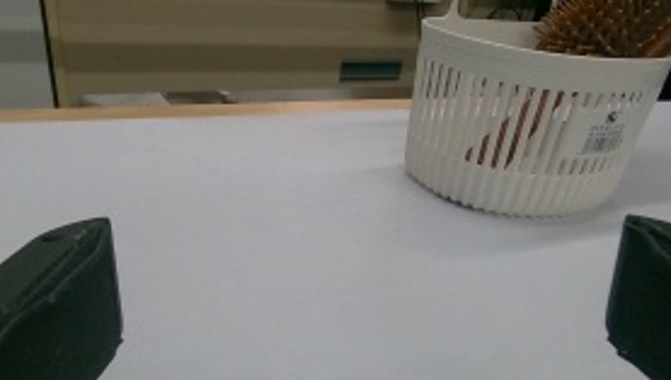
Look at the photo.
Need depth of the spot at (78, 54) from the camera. It's 1.301 metres away.
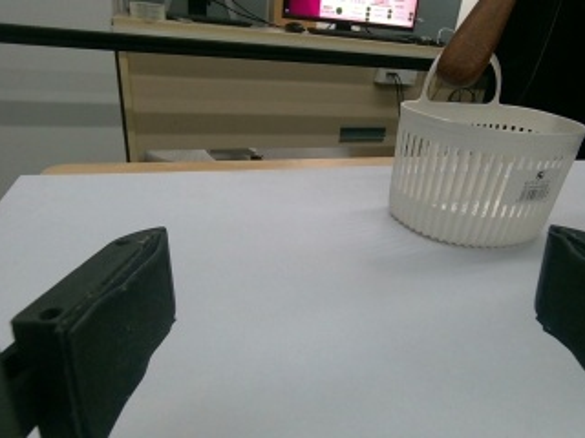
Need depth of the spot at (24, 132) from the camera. It's 1.237 metres away.
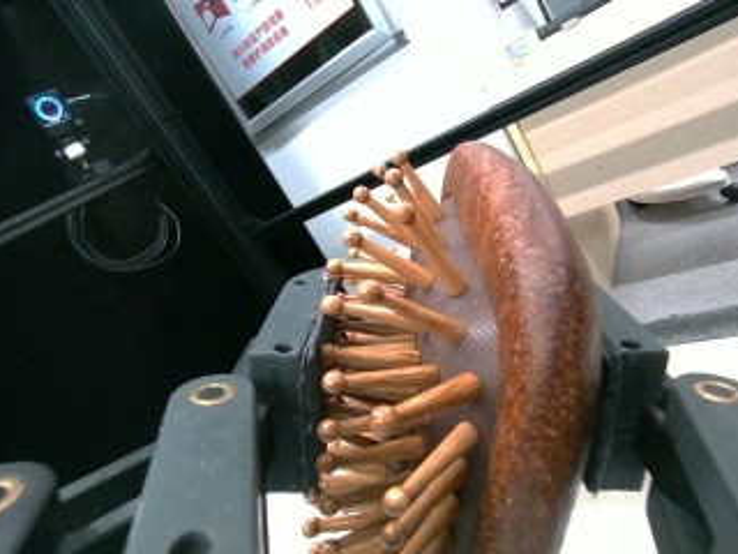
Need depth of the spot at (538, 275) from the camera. It's 0.068 metres away.
